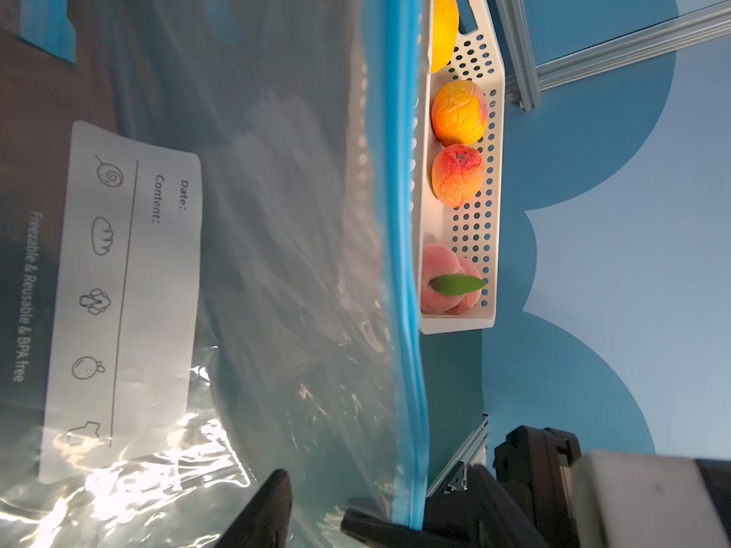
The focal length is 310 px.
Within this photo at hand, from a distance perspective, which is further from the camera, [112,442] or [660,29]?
[660,29]

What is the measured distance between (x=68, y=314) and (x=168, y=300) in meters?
0.035

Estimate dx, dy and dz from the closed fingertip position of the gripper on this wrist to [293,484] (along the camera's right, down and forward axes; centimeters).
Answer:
(-4.8, 6.2, 8.8)

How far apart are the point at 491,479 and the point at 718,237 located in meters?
0.696

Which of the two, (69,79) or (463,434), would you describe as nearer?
(69,79)

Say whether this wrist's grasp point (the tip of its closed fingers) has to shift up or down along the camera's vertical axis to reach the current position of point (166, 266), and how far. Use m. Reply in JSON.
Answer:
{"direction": "up", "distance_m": 0.060}

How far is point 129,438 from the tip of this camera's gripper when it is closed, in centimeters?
12.3

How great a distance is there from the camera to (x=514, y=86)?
623mm

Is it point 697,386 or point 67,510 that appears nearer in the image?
point 67,510

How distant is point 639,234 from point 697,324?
17.2 centimetres

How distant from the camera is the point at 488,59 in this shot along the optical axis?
404 mm

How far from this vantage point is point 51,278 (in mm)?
123

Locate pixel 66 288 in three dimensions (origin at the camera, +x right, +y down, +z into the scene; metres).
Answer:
(-0.117, 0.006, 0.126)

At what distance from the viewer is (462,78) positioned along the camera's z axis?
430 millimetres

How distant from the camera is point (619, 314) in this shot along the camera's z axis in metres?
0.556

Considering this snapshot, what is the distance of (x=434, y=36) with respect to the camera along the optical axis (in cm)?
29.5

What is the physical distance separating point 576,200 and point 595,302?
0.192m

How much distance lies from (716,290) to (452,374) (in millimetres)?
463

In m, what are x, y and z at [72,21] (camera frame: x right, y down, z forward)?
(-0.112, -0.090, 0.131)

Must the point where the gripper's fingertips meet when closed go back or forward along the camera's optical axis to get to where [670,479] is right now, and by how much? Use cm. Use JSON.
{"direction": "back", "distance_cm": 2.2}

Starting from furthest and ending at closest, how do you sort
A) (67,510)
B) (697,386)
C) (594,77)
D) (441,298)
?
(594,77), (697,386), (441,298), (67,510)

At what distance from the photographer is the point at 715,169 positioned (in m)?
0.488

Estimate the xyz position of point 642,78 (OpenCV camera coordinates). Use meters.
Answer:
(0.487, -0.320, 0.540)

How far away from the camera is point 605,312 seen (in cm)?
56.8

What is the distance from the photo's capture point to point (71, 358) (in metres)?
0.127

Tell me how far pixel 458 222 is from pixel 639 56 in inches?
17.81

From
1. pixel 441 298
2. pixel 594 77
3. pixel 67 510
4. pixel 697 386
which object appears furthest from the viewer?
pixel 594 77
